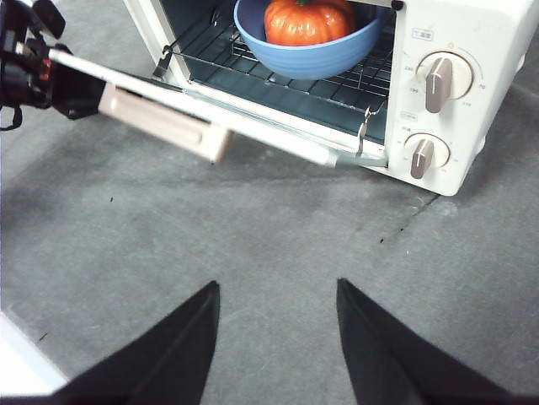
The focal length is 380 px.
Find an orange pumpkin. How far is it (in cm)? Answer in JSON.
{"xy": [292, 21], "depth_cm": 32.8}
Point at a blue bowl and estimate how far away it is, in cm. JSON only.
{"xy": [321, 61], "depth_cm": 32.1}
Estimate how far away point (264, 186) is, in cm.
42.2
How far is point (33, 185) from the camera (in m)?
0.484
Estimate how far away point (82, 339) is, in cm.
35.7
